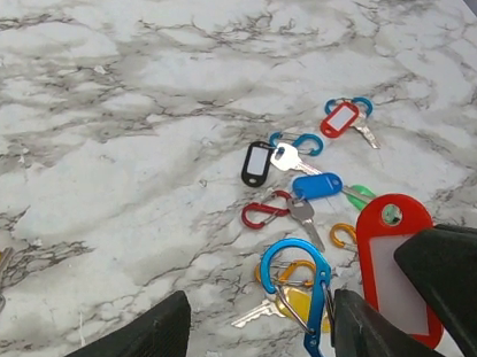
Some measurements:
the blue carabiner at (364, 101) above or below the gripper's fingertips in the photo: above
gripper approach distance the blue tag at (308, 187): 20.6cm
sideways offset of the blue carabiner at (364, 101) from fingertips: 9.5cm to the right
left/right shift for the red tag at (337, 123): 6.3cm to the right
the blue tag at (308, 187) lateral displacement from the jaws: 3.1cm to the right
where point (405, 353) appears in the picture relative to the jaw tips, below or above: below
